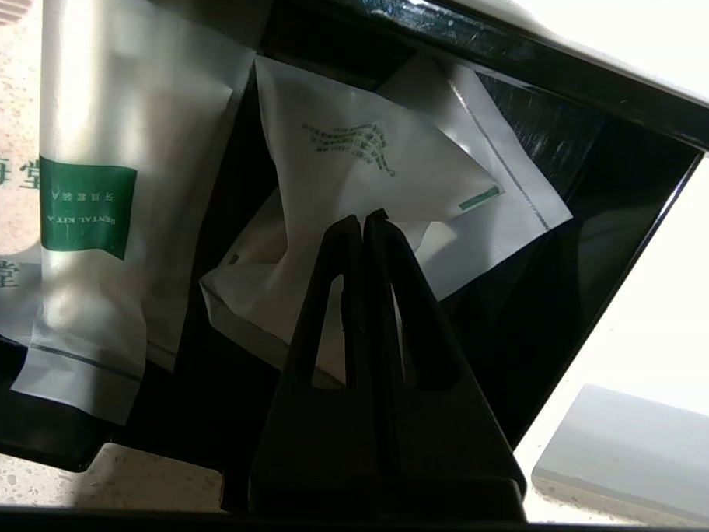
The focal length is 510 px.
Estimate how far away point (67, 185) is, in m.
0.140
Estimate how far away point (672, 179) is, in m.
0.124
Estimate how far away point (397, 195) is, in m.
0.140
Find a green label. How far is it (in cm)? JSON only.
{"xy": [87, 190], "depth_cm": 14.2}
